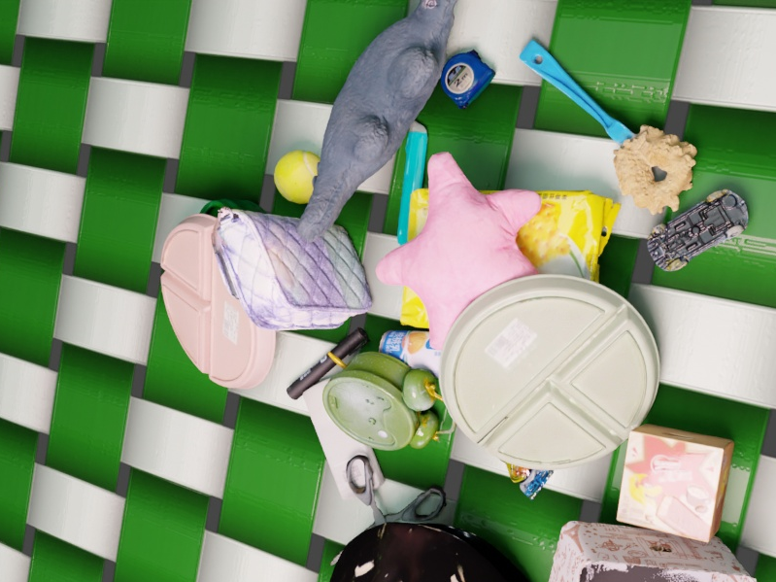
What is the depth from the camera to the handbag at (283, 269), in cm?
102.3
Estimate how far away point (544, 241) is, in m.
0.946
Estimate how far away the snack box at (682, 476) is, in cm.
90.0
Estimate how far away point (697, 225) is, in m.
0.892
